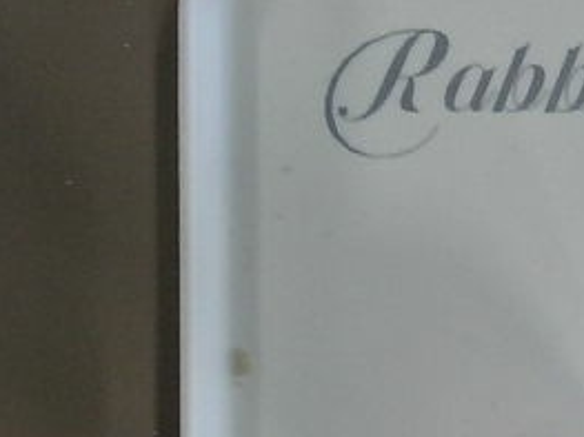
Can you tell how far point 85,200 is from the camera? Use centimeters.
About 22.1 cm.
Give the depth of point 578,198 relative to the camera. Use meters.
About 0.219 m.
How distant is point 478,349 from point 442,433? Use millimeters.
About 20 mm.
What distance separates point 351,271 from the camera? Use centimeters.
About 22.0 cm.
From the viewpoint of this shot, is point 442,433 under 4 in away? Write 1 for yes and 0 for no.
0
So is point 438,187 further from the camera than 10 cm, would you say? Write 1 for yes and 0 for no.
1
